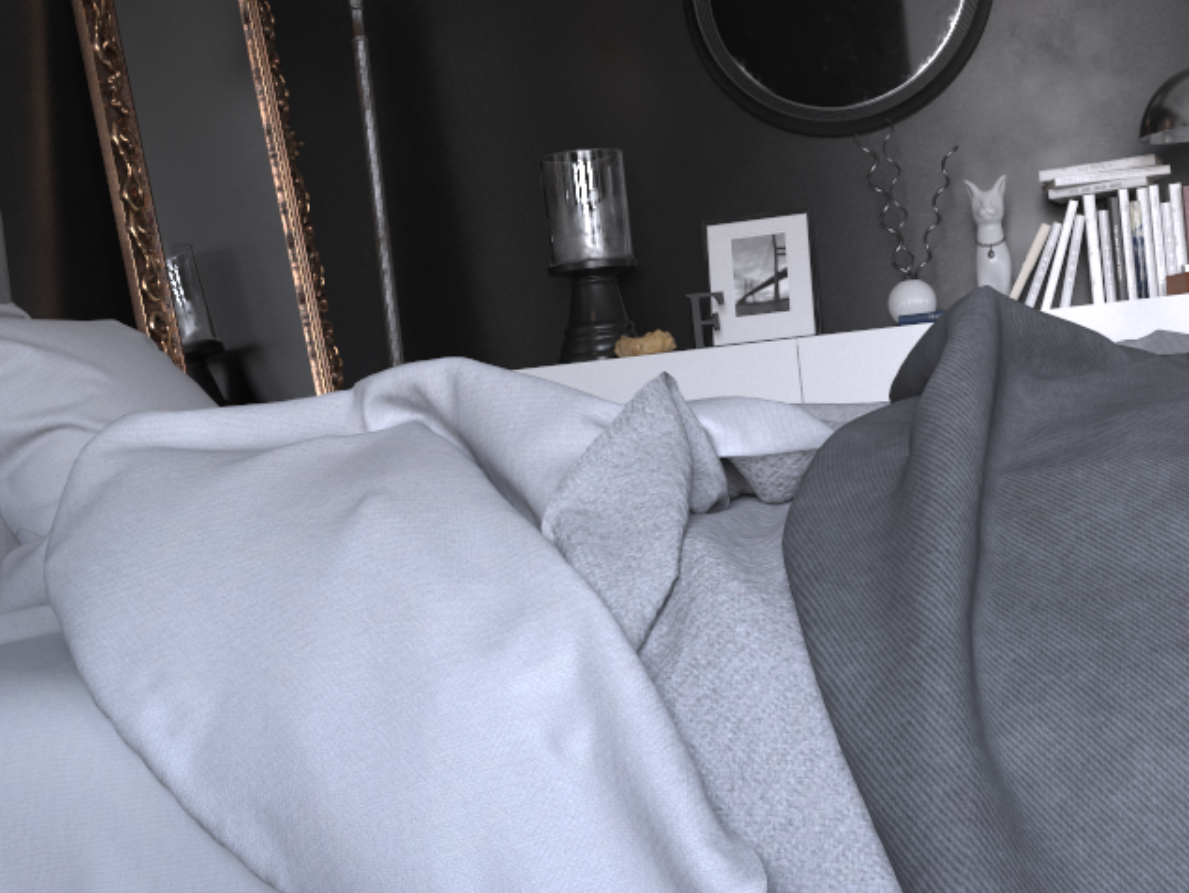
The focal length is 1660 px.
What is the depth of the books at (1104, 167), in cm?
458.5
